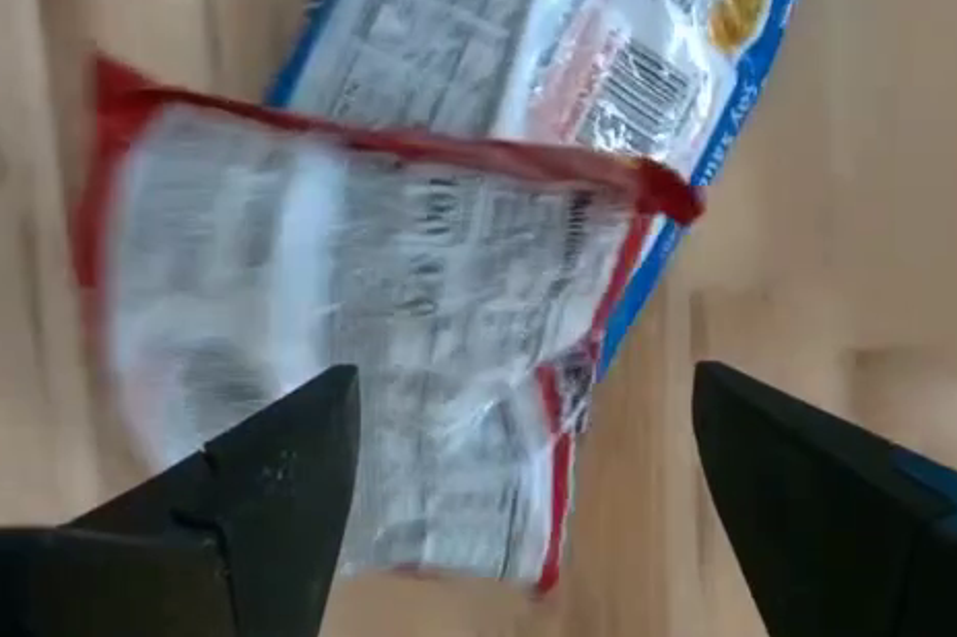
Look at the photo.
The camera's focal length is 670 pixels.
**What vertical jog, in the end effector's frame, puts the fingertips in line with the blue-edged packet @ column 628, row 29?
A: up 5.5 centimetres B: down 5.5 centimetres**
A

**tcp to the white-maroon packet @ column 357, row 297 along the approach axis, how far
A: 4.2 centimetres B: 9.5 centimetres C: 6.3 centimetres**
A

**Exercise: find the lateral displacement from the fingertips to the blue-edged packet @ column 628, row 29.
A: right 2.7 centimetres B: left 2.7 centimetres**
A

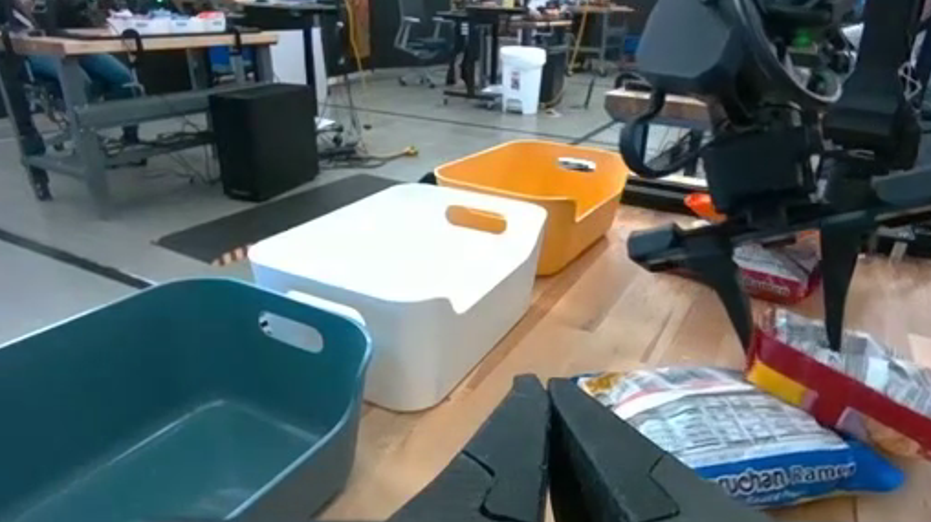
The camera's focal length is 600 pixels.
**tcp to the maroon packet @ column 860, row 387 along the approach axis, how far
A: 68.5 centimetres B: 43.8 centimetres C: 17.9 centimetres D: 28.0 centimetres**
C

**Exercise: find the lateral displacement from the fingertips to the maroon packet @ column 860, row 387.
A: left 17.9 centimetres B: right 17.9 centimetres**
B

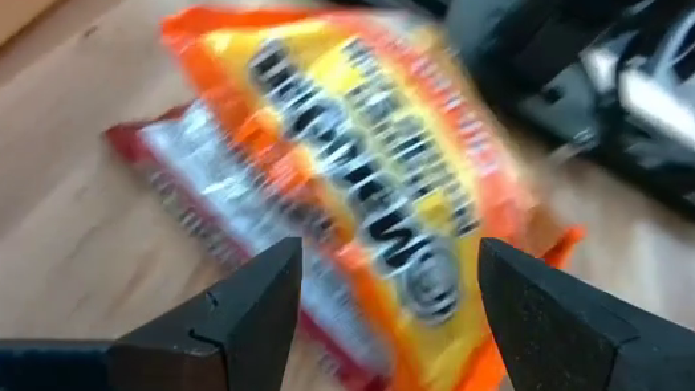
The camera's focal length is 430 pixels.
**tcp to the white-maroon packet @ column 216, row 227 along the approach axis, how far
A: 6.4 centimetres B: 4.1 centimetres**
B

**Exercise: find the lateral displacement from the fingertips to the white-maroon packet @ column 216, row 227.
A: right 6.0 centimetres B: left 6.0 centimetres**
B

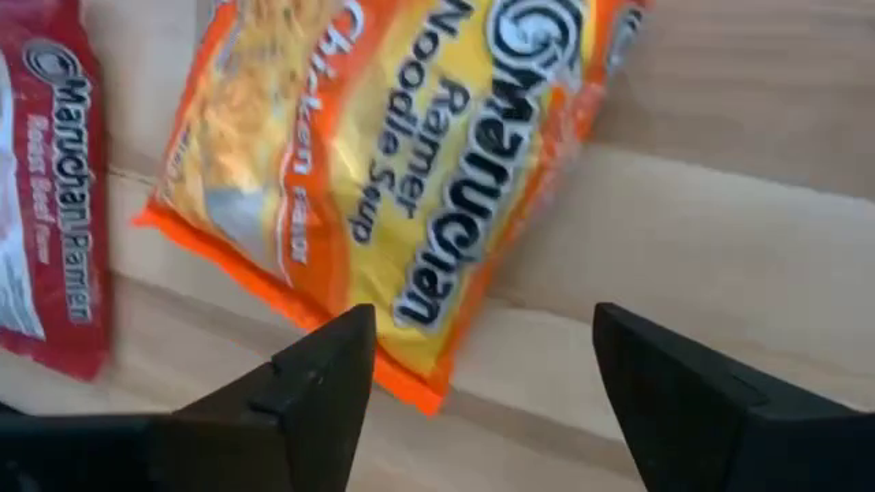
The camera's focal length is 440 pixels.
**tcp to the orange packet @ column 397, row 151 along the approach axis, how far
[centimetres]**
1.5 centimetres

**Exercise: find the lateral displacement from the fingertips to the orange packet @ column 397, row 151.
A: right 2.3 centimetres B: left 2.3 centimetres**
B

